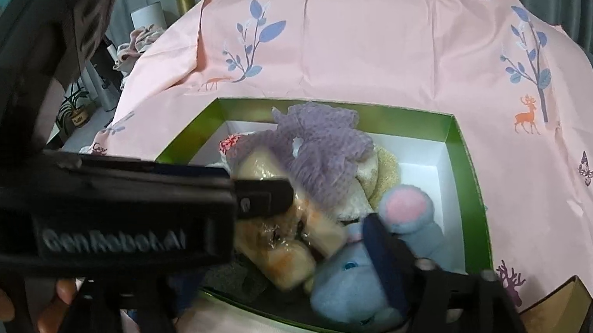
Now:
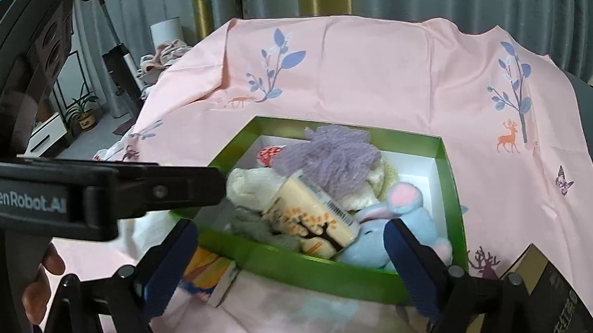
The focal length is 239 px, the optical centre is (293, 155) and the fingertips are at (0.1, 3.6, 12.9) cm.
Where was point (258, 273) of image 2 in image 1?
[213, 298]
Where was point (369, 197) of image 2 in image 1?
[356, 203]
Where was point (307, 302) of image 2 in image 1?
out of view
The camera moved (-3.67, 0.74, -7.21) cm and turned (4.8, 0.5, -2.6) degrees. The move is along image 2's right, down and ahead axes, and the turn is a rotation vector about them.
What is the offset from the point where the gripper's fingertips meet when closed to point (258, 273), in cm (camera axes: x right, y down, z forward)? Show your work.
In image 1: (213, 298)
Lens distortion: too large to triangulate
Depth ≈ 21.5 cm
Right of the camera ≈ -3.5 cm
Down from the camera ≈ 11.8 cm
Offset = (right, down, depth) − fingertips = (-3.5, 11.8, 21.5) − (0.1, 3.6, 12.9) = (-3.6, 8.2, 8.6) cm
Between the fingers? no
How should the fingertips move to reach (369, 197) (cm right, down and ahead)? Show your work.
In image 1: (356, 203)
Lens distortion: small
With the camera's turn undone = (356, 203) rotated by (-4.8, -0.5, 2.6) degrees = (352, 227)
Parallax in y = 227 − 197 = 30 px
Pixels from centre = 227 − 155 = 72 px
Depth = (focal length × move down − pixels from centre × move ahead) / parallax = (239 × 0.74 − 72 × (-7.21)) / 30 = (176.86 − (-519.12)) / 30 = 695.98 / 30 = 23.2 cm
Right of the camera ≈ 7.7 cm
Down from the camera ≈ 4.3 cm
Offset = (right, down, depth) − fingertips = (7.7, 4.3, 23.2) − (0.1, 3.6, 12.9) = (7.6, 0.7, 10.3) cm
Between the fingers? no
